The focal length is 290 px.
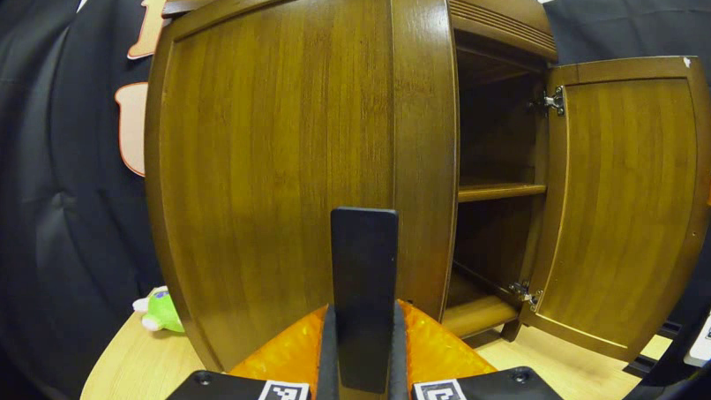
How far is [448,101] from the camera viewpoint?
5.46 inches

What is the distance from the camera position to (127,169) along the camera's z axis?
2.103ft

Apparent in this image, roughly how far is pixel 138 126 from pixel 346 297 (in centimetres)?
84.7

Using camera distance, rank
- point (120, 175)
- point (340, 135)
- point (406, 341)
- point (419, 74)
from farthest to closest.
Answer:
point (120, 175)
point (340, 135)
point (419, 74)
point (406, 341)

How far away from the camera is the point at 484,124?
20.83 inches

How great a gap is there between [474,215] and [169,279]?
0.599 m

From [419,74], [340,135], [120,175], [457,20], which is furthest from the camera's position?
[120,175]

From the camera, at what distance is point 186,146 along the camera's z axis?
0.218 metres

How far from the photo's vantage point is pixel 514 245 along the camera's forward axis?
0.478 metres

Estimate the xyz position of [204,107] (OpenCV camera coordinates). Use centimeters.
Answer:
(-13.0, -8.7, 20.5)

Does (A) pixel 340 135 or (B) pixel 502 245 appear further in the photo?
(B) pixel 502 245

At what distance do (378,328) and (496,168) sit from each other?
1.610ft

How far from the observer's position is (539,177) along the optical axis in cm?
40.4

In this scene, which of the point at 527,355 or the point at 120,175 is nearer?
the point at 527,355

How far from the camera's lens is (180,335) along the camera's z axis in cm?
49.5

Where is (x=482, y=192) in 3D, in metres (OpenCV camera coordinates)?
(0.169, -0.010, 0.349)

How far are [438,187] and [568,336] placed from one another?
0.480m

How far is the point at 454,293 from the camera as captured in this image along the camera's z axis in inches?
22.66

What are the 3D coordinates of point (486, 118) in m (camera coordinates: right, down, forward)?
(0.275, -0.188, 0.522)

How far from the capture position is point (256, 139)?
0.203m

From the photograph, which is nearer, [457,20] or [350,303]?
[350,303]

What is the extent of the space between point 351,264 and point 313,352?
0.154 feet

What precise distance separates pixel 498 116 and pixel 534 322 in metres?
0.472
